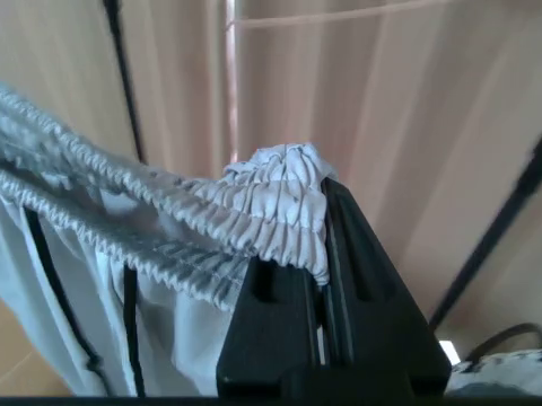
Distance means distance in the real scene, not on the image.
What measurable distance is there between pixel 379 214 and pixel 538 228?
319mm

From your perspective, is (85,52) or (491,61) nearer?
(491,61)

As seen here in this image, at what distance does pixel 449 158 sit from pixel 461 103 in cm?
11.5

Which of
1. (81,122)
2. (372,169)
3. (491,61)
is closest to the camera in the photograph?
(491,61)

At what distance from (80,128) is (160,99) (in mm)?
401

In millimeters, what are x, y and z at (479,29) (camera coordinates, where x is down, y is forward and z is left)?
(-267, 552, -321)

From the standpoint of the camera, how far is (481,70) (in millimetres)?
584

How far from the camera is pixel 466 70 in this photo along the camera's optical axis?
1.949 feet

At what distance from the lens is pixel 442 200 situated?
76.8 cm

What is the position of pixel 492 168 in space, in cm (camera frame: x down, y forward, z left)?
(-6.5, 67.8, -42.0)

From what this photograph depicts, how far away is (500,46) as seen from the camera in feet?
1.811

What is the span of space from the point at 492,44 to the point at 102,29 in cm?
80.5

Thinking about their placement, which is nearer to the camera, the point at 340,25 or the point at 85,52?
the point at 340,25

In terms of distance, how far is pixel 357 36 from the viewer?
62.4cm

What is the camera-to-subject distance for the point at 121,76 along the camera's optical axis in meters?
0.930

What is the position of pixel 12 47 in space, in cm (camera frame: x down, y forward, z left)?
(-43.2, 103.5, 71.7)

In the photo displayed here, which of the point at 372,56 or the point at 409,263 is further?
the point at 409,263

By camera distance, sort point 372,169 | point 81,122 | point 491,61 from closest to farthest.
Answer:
point 491,61 → point 372,169 → point 81,122

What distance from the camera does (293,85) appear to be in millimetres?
743

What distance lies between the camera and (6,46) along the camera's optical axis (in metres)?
1.038

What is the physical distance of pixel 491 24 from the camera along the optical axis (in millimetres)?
539

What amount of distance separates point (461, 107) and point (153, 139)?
0.767 metres

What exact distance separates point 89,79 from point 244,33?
525mm
